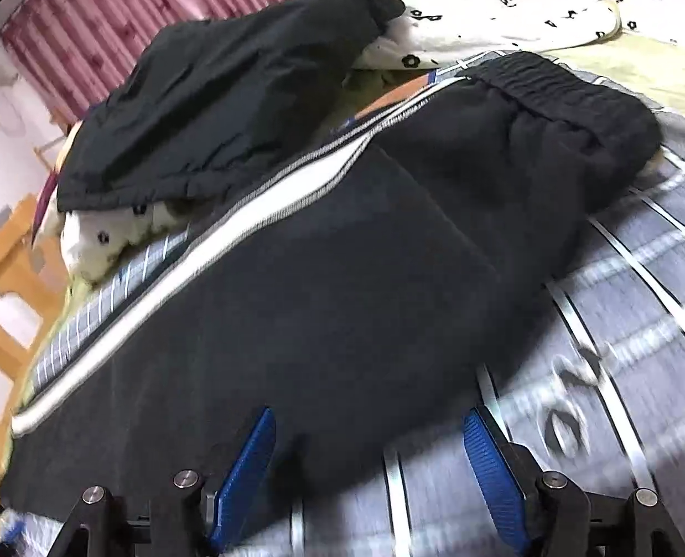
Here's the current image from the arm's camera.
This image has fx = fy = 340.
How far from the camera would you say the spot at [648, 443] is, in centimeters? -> ~6.4 centimeters
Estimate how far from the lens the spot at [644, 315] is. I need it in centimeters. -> ~9.1 centimeters
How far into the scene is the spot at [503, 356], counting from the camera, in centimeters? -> ~11.6 centimeters
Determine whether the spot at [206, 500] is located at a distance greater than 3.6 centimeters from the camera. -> yes
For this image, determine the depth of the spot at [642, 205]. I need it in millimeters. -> ~121 millimeters
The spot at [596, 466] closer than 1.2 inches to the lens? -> no
